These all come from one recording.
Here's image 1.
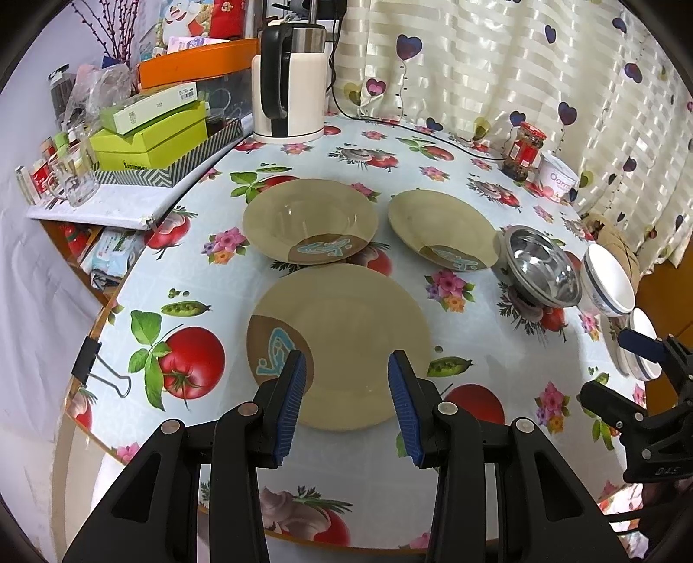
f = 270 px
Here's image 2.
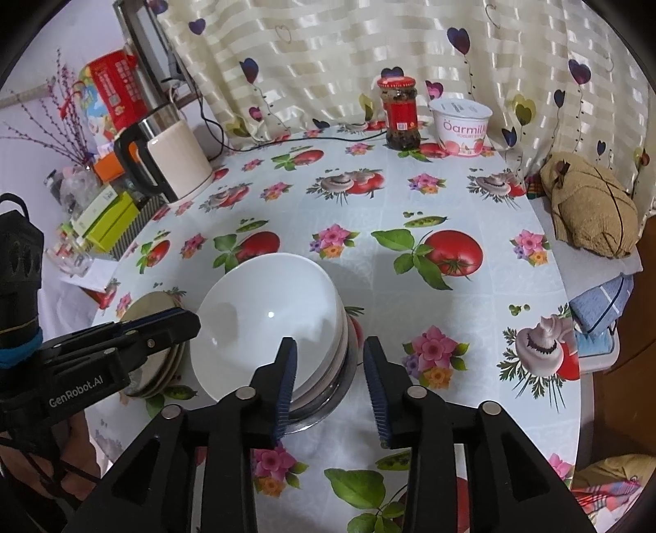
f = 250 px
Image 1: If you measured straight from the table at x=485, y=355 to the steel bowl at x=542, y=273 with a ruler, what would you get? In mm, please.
177 millimetres
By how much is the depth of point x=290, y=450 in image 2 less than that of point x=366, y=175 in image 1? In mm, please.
203 millimetres
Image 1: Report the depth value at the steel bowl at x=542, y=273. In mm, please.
293 millimetres
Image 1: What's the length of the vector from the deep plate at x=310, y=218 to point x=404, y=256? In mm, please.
114 millimetres
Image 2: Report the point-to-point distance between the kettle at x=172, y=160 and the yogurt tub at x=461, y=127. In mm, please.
564 millimetres
